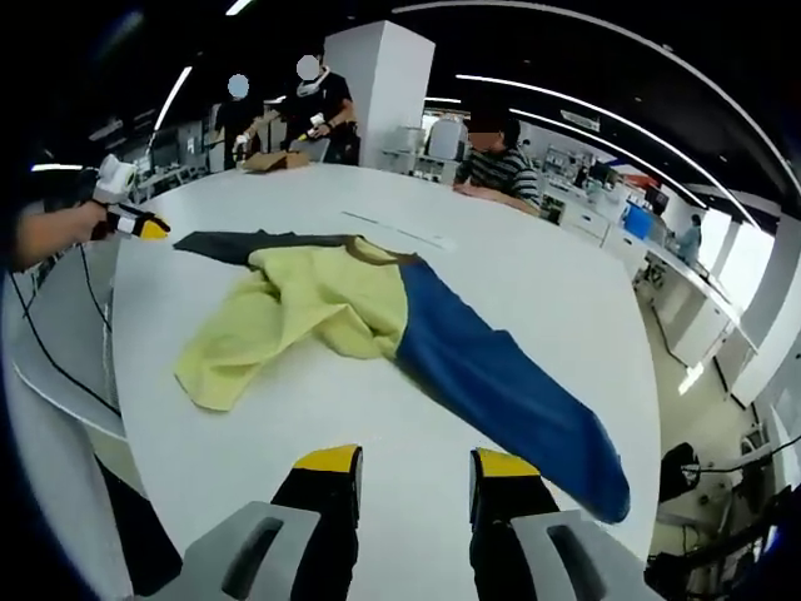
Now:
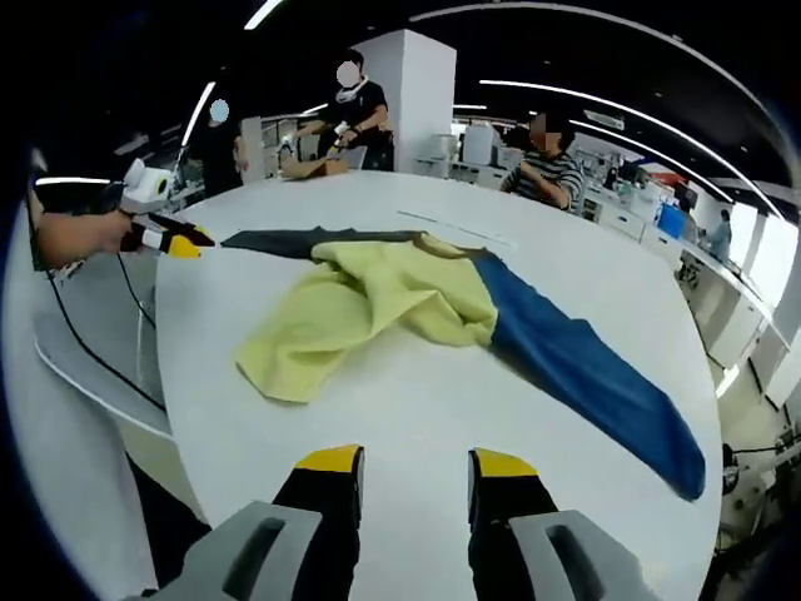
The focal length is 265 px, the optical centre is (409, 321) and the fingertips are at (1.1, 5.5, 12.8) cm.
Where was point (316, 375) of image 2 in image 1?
[234, 386]
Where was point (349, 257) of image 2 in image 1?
[275, 267]
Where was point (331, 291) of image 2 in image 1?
[258, 301]
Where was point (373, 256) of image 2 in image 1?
[301, 264]
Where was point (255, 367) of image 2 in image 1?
[188, 377]
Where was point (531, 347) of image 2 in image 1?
[435, 363]
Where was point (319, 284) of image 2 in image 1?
[250, 294]
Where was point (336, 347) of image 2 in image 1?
[252, 361]
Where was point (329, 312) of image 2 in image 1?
[253, 324]
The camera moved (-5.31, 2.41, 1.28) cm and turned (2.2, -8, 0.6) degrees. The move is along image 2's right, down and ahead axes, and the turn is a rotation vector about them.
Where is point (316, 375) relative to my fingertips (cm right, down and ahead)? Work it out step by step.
Same point in image 1: (234, 386)
Lens distortion: too large to triangulate
Depth ≈ 19.8 cm
Right of the camera ≈ -7.4 cm
Down from the camera ≈ 4.2 cm
From the fingertips = (right, down, depth) - fingertips = (-7.4, 4.2, 19.8) - (1.1, 5.5, 12.8) = (-8.5, -1.3, 7.0) cm
Between the fingers? no
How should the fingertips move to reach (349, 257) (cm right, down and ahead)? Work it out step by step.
Same point in image 1: (275, 267)
Lens distortion: too large to triangulate
Depth ≈ 32.0 cm
Right of the camera ≈ -7.6 cm
Down from the camera ≈ -8.1 cm
From the fingertips = (right, down, depth) - fingertips = (-7.6, -8.1, 32.0) - (1.1, 5.5, 12.8) = (-8.7, -13.6, 19.2) cm
Between the fingers? no
